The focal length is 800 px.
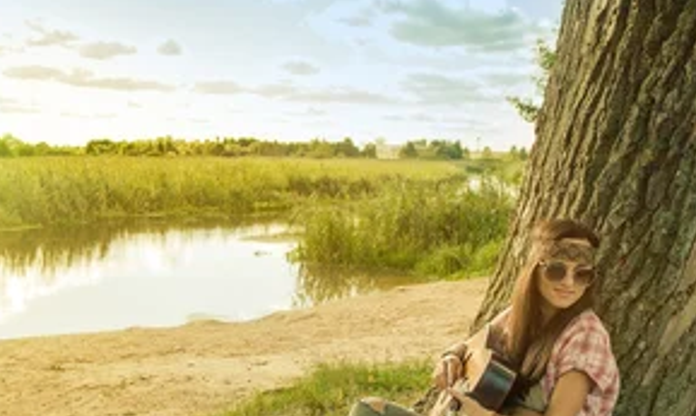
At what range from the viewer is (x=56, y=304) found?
10524 millimetres

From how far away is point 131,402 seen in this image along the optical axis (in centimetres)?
490

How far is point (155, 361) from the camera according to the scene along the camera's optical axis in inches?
253

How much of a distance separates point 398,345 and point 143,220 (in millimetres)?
15377

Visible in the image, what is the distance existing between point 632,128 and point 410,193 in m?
11.7

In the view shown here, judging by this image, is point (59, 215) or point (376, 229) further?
point (59, 215)

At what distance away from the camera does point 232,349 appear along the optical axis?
7.06m

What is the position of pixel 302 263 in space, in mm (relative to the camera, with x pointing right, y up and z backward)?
(-831, -1007, -14352)

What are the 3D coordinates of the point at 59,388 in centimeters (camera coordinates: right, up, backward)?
(-205, -128, -549)

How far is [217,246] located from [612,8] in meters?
14.3

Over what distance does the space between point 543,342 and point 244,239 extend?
50.6 feet

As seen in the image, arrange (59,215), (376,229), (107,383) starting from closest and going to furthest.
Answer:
(107,383), (376,229), (59,215)

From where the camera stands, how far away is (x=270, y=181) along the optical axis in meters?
28.1

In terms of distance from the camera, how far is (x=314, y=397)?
4131 mm

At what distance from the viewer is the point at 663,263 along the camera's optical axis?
9.43 ft

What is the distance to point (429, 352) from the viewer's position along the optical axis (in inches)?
233

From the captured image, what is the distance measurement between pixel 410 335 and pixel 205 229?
1315cm

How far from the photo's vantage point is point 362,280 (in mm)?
13107

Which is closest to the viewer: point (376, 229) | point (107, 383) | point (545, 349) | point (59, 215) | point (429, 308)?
point (545, 349)

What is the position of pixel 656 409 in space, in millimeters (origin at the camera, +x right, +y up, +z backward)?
(1106, -732, -2909)

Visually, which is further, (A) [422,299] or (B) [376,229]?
(B) [376,229]

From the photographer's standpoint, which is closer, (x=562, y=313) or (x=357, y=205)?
(x=562, y=313)

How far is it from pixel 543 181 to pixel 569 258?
0.55 meters
